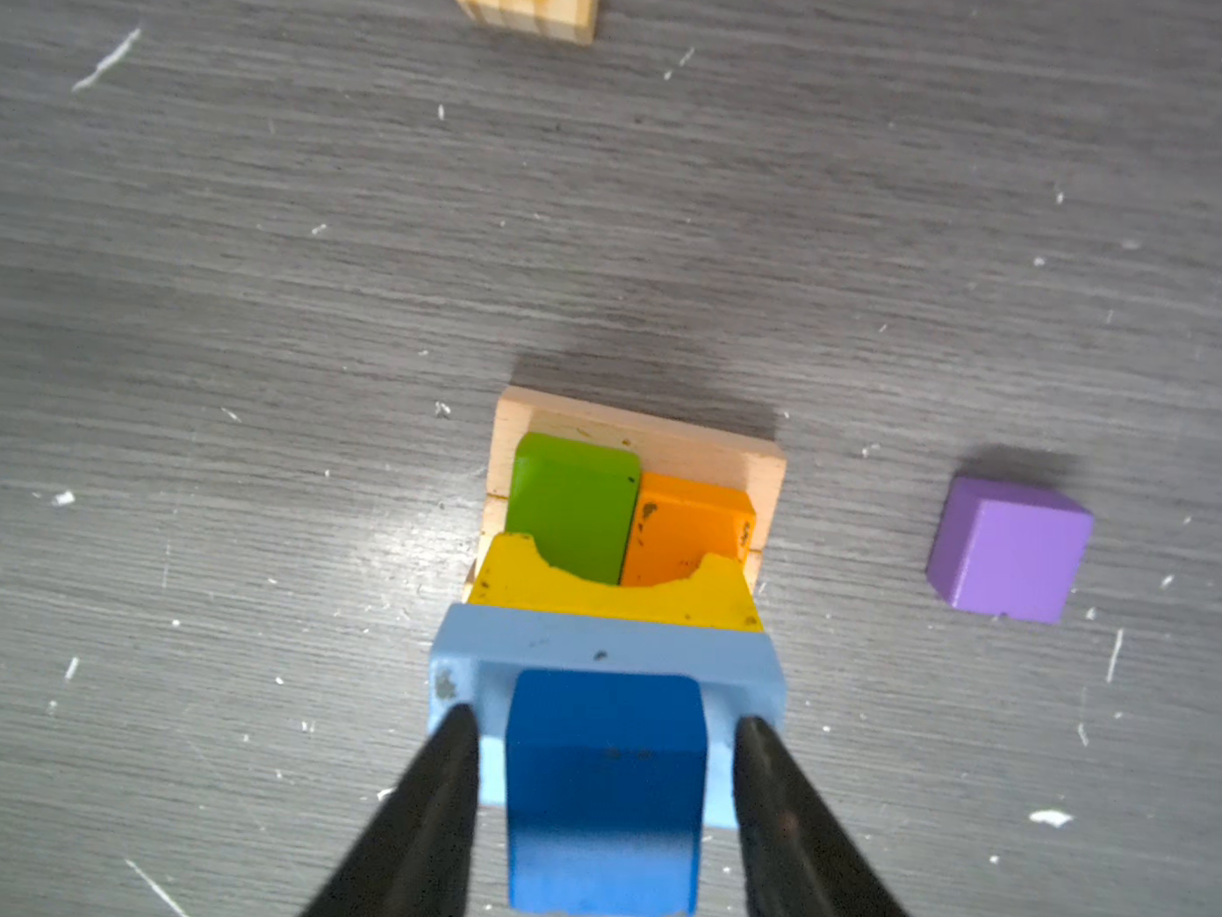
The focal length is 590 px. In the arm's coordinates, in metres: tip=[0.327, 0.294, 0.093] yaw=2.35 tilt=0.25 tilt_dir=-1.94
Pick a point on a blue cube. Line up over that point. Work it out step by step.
Blue cube: pixel (607, 740)
Going straight down, the gripper lands at: (603, 744)
Gap right in the image ≈ 0.001 m
Gap up in the image ≈ 0.008 m
Image right, in the arm's axes = (cos(yaw), sin(yaw)) = (cos(2.35), sin(2.35)) = (-0.703, 0.711)
Image up, in the arm's axes = (-sin(yaw), cos(yaw)) = (-0.711, -0.703)
Move = gap right * image right + gap up * image up = 0.001 * (-0.703, 0.711) + 0.008 * (-0.711, -0.703) = (-0.006, -0.005) m
New position = tip + move = (0.327, 0.294) + (-0.006, -0.005) = (0.321, 0.289) m
Length of the move = sqrt((-0.006)^2 + (-0.005)^2) = 0.008 m
Lined up before the move (within 0.02 m)? 0.008 < 0.02, so yes
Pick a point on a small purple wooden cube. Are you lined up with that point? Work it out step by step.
Small purple wooden cube: pixel (1010, 543)
Going straight down, the gripper lands at: (603, 744)
Gap right in the image ≈ 0.098 m
Gap up in the image ≈ 0.003 m
Image right, in the arm's axes = (cos(yaw), sin(yaw)) = (cos(2.35), sin(2.35)) = (-0.703, 0.711)
Image up, in the arm's axes = (-sin(yaw), cos(yaw)) = (-0.711, -0.703)
Move = gap right * image right + gap up * image up = 0.098 * (-0.703, 0.711) + 0.003 * (-0.711, -0.703) = (-0.071, 0.068) m
New position = tip + move = (0.327, 0.294) + (-0.071, 0.068) = (0.256, 0.362) m
Length of the move = sqrt((-0.071)^2 + 0.068^2) = 0.098 m
Lined up (within 0.02 m)? 0.098 >= 0.02, so no
